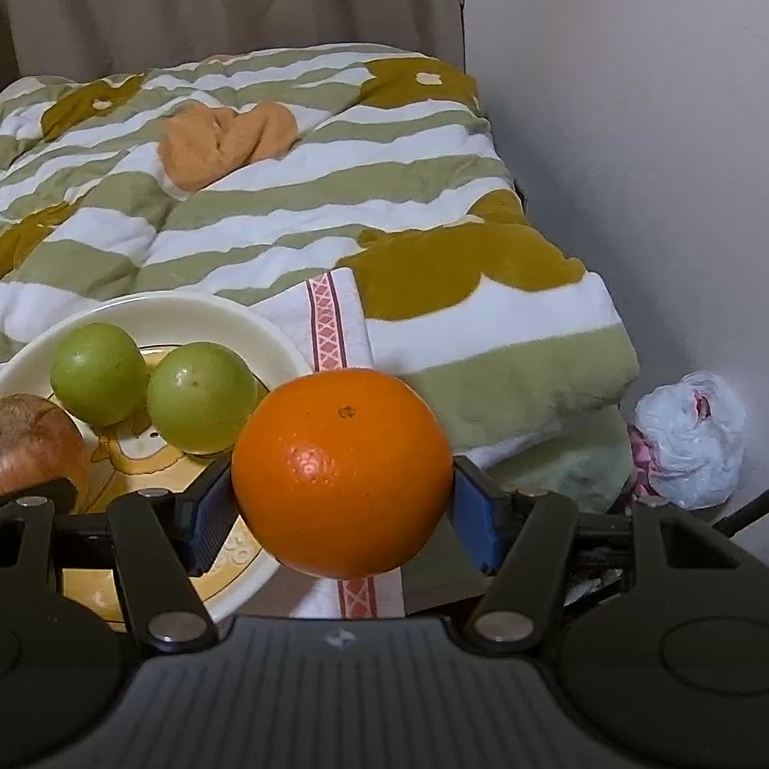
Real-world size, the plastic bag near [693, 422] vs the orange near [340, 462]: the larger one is the plastic bag.
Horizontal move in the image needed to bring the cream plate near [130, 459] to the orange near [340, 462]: right.
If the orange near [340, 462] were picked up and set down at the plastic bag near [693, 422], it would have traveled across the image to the right.
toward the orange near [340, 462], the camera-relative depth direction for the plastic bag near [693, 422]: closer
